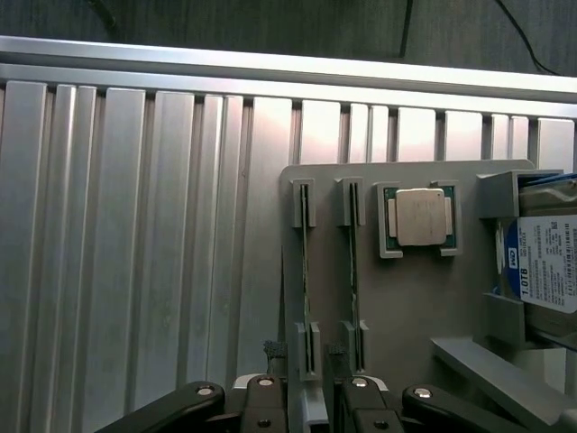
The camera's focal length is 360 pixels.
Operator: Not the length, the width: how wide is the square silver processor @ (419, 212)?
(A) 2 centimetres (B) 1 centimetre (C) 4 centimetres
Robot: (C) 4 centimetres
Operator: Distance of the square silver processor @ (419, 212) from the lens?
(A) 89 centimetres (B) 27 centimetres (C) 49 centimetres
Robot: (B) 27 centimetres
